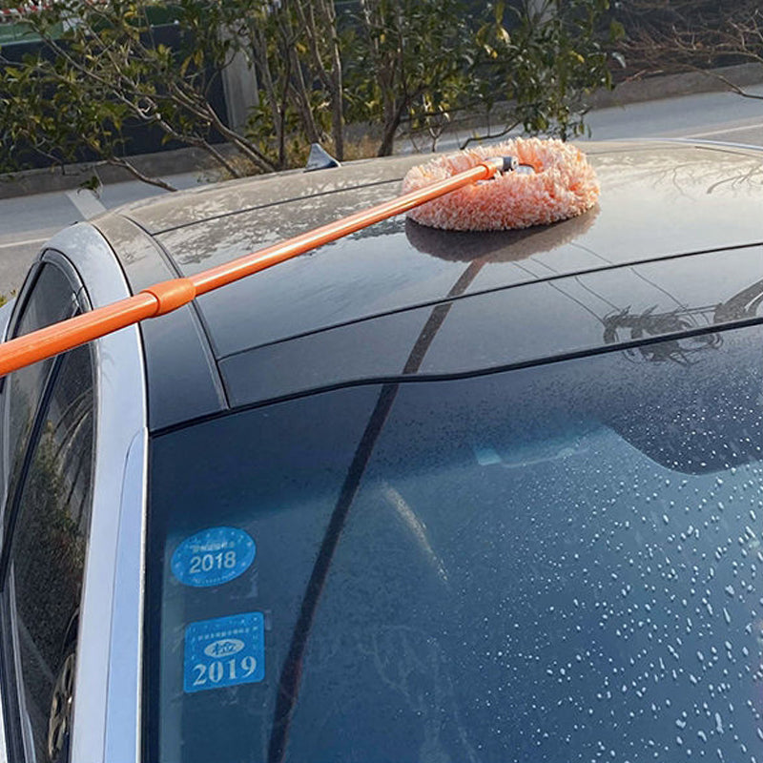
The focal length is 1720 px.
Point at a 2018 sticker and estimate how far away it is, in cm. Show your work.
Location: (213, 557)
Edges: (172, 569), (254, 544)
Apparent span = √((254 − 172)² + (569 − 544)²) = 86 px
Real span ≈ 8.6 cm
Distance from the camera = focal length × real span / apparent span = 1720 × 8.6 / 86 = 172.0 cm
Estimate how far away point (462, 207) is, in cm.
223.3
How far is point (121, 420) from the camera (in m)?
1.85
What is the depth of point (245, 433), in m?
1.81
